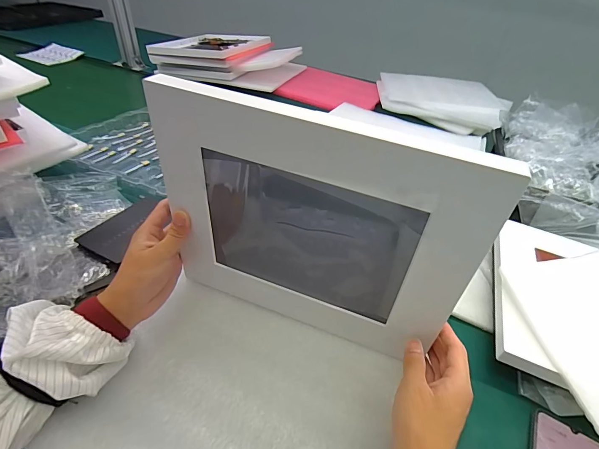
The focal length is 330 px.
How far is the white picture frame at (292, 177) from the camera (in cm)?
31.8
